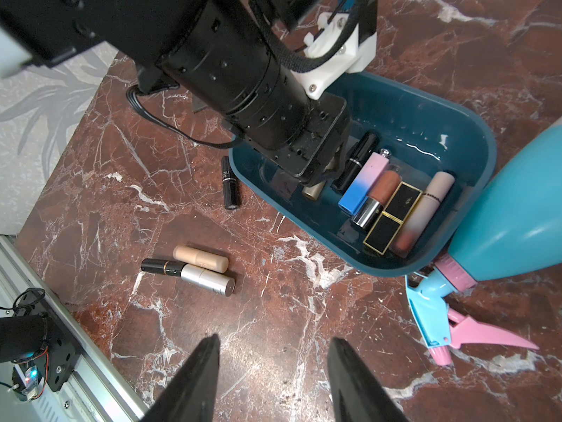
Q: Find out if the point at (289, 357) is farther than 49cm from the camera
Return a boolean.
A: False
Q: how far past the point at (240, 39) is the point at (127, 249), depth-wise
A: Roughly 26.2cm
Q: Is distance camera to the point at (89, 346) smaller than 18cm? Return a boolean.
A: False
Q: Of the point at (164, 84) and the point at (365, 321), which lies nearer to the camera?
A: The point at (164, 84)
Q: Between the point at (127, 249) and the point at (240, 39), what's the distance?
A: Roughly 38.6cm
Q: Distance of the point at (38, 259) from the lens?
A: Roughly 46.7cm
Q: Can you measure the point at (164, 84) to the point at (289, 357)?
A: Roughly 27.5cm
